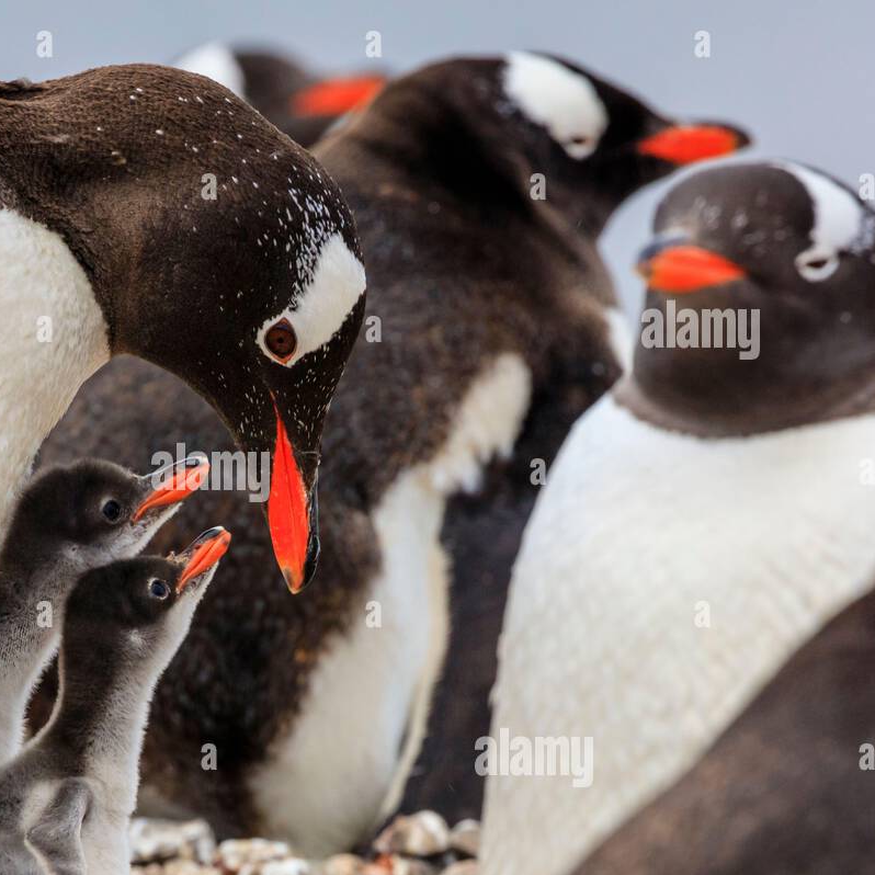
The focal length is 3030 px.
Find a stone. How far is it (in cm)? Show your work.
Pixel: (171, 840)
Edges: (131, 840), (214, 840)
Apparent size = 214 - 131 = 83 px
Actual size ≈ 3.8 cm
Distance from the camera = focal length · actual size / apparent size = 3030 · 3.8 / 83 = 138.7 cm
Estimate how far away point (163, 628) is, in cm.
119.6
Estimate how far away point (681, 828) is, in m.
0.955
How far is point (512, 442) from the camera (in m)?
1.533
